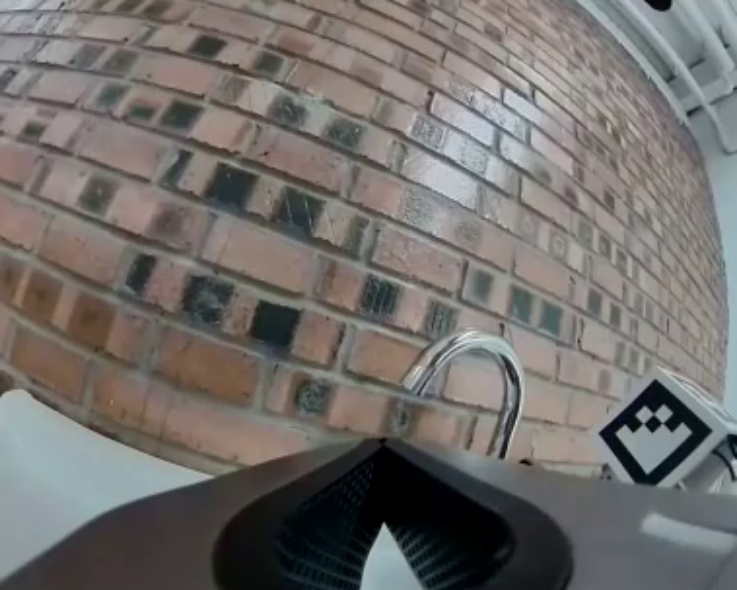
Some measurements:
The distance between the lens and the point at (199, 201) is twenty-eight centimetres.
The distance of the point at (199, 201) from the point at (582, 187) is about sixty-one centimetres.
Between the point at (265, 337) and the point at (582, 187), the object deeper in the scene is the point at (582, 187).
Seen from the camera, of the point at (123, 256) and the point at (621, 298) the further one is the point at (621, 298).
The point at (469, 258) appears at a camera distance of thirty-six centimetres.
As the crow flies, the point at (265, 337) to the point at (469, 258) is twenty-six centimetres.
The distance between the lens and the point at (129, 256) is twenty-five centimetres.
